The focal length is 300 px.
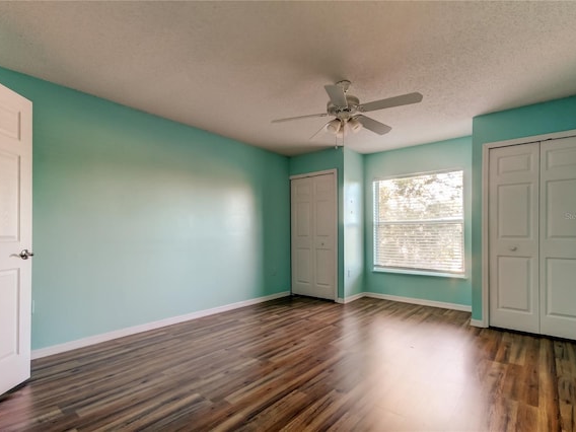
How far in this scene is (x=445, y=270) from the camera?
4.79m

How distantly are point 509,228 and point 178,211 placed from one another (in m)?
4.02

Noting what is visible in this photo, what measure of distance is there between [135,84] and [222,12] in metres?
1.43

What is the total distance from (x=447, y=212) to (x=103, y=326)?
15.9 ft

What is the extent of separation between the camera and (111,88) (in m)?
2.97

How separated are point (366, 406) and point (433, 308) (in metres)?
3.13

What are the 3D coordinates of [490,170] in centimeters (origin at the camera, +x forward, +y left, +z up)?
(377, -244, 55)

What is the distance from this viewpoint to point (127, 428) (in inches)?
70.2

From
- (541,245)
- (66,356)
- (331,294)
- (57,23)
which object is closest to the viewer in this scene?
(57,23)

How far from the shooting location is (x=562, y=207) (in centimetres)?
337

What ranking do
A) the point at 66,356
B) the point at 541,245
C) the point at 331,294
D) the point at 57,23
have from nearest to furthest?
the point at 57,23
the point at 66,356
the point at 541,245
the point at 331,294

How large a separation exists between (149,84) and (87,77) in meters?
0.53

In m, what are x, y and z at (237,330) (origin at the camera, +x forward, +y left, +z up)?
(3.59, 0.60, -1.35)

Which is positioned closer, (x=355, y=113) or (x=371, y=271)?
(x=355, y=113)

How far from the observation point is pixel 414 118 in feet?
12.6

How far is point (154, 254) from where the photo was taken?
143 inches

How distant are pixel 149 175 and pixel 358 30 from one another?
2.73 meters

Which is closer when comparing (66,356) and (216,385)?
(216,385)

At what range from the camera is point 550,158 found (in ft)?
11.3

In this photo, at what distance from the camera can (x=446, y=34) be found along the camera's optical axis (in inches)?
86.9

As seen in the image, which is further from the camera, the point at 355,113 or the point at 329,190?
the point at 329,190

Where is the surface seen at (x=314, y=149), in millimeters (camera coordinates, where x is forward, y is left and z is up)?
(5295, -459, 1151)

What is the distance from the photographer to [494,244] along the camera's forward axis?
3749mm
